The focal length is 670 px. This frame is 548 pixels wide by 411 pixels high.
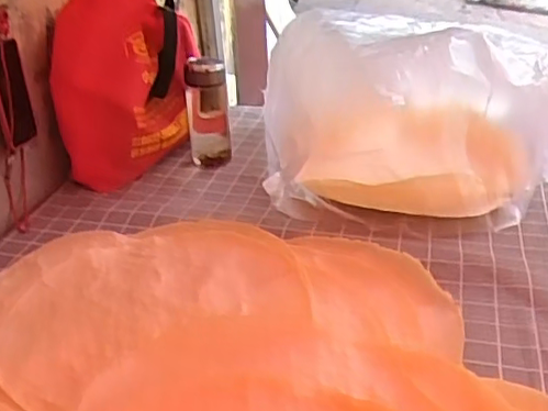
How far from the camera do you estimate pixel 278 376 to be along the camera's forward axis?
0.64m

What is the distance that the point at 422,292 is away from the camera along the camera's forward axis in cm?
80.1

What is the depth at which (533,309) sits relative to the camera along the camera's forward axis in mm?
770

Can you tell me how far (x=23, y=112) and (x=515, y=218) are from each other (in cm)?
74.1

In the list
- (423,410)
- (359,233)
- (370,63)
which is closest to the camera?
(423,410)

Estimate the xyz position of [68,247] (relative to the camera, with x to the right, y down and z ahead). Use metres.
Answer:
(-0.282, 0.058, 0.907)

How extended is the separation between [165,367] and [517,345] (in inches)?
14.62

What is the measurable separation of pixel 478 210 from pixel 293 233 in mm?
253

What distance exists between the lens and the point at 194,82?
1109 millimetres

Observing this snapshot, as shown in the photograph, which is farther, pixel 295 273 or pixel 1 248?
pixel 1 248

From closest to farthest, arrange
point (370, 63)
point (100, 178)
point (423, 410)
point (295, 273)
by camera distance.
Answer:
point (423, 410) → point (295, 273) → point (370, 63) → point (100, 178)

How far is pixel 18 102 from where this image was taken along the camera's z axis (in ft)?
3.31

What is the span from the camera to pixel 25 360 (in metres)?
0.69

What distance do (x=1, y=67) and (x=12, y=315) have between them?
39.7 cm

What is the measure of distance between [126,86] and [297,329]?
0.55m

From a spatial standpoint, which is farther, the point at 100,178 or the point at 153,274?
the point at 100,178

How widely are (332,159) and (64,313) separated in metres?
0.40

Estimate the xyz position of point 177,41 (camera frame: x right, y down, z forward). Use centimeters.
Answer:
(-16.4, -27.9, 113.2)

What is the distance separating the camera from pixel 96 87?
3.445 feet

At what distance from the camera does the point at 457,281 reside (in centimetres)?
81.0

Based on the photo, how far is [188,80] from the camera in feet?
3.66

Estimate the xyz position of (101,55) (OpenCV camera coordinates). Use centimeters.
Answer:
(-27.4, -23.8, 105.2)

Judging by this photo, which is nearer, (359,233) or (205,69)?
(359,233)
